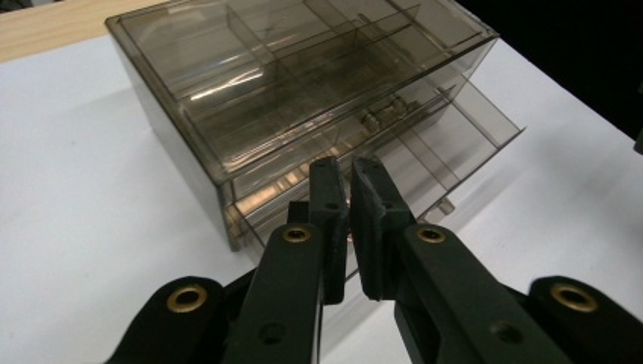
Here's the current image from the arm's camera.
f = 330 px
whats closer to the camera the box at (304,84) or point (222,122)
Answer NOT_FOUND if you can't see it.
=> point (222,122)
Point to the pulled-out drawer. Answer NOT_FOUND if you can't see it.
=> (461,140)
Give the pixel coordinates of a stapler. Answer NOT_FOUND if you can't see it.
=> NOT_FOUND
